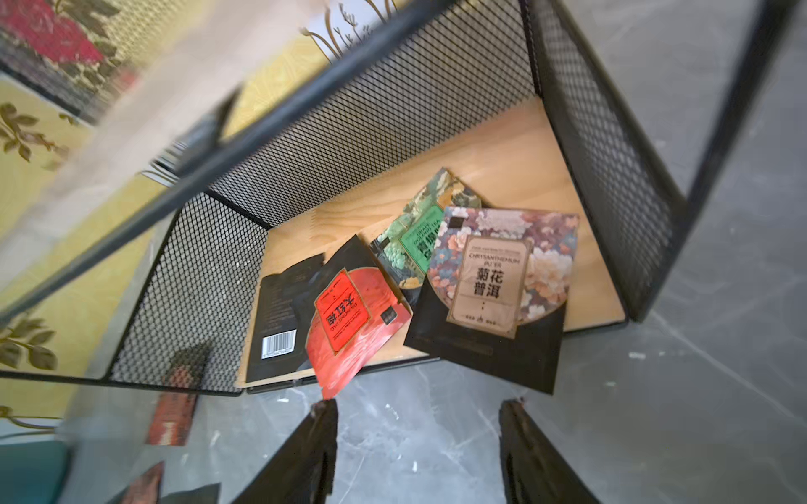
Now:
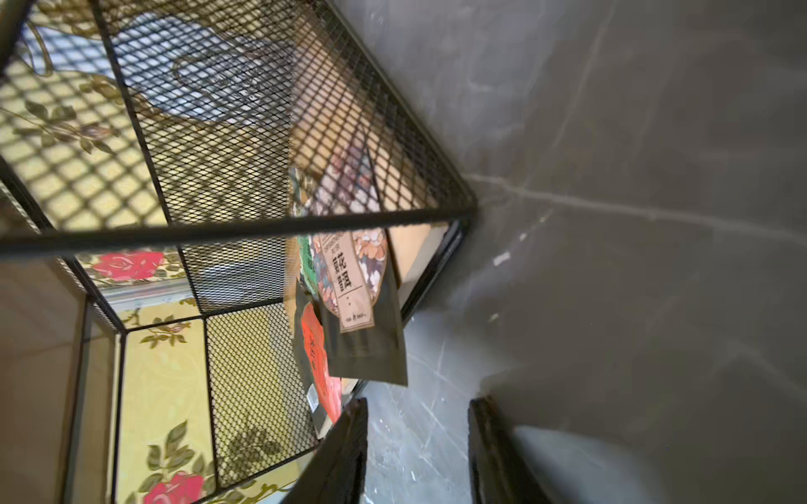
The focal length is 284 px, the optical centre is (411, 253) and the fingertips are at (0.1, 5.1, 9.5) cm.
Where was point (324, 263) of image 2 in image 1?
[458, 262]
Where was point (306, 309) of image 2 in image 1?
[363, 270]
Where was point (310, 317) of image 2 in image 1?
[368, 280]
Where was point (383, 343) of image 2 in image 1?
[514, 354]
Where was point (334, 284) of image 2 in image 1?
[463, 283]
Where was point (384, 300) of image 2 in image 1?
[539, 328]
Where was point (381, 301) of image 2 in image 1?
[529, 326]
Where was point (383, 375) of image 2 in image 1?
[509, 374]
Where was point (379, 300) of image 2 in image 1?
[528, 325]
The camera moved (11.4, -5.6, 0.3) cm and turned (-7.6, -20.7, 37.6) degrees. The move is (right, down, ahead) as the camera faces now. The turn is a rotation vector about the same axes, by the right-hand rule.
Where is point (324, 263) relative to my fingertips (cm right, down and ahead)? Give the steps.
Same point in image 1: (458, 262)
Lens distortion: small
With the camera's turn undone = (458, 262) rotated by (7.6, 20.7, -37.6) degrees = (551, 154)
Parallax in x = 551 - 324 = 227 px
Pixels from centre = 551 - 411 = 140 px
Depth = (focal length * move right - pixels from centre * move ahead) / parallax = (284 * 11.4 - 140 * 0.3) / 227 = (3237.6 - 42) / 227 = 3195.6 / 227 = 14.1 cm
Right of the camera = (x - centre x) * depth / focal length = (324 - 411) * 14.1 / 284 = -4.3 cm
Down from the camera = (y - centre y) * depth / focal length = (263 - 253) * 14.1 / 284 = 0.5 cm
From the fingertips = (right, down, depth) - fingertips = (-4.3, 0.5, 14.1) - (0.1, 5.1, 9.5) = (-4.4, -4.6, 4.6) cm
Between the fingers? no
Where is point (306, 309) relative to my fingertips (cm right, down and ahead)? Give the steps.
Same point in image 1: (363, 270)
Lens distortion: small
With the camera's turn undone = (363, 270) rotated by (7.6, 20.7, -37.6) degrees = (468, 227)
Parallax in x = 468 - 306 = 162 px
Pixels from centre = 468 - 411 = 57 px
Depth = (focal length * move right - pixels from centre * move ahead) / parallax = (284 * 11.4 - 57 * 0.3) / 162 = (3237.6 - 17.1) / 162 = 3220.5 / 162 = 19.9 cm
Right of the camera: about -7.4 cm
Down from the camera: about 3.7 cm
From the fingertips = (right, down, depth) - fingertips = (-7.4, 3.7, 19.9) - (0.1, 5.1, 9.5) = (-7.5, -1.4, 10.4) cm
Between the fingers? no
